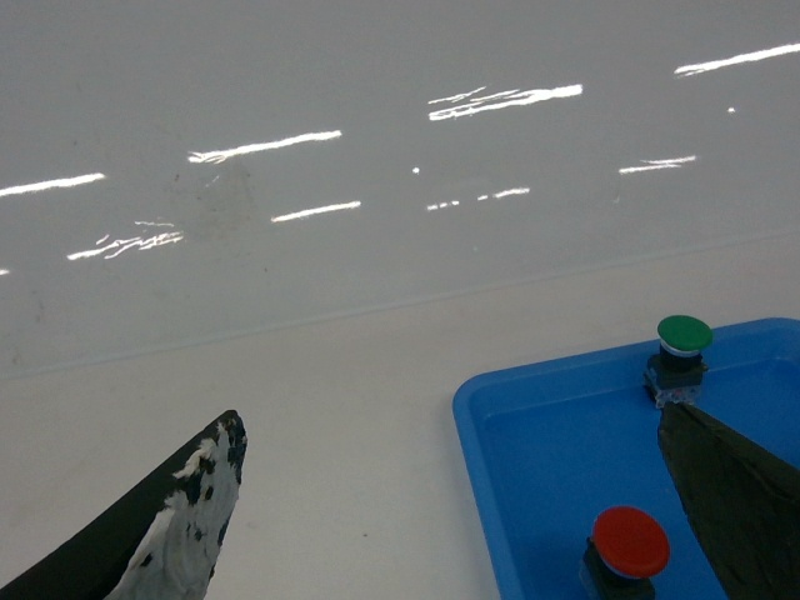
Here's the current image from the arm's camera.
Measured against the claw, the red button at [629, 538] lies right.
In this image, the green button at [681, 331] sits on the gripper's right.
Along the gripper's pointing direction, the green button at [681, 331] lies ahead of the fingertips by 0.251 m.
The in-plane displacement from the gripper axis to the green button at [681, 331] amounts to 0.202 m right and 0.141 m down.
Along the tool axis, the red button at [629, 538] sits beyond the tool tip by 0.094 m.
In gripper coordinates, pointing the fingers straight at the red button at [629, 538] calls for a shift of 0.109 m right and 0.172 m down.
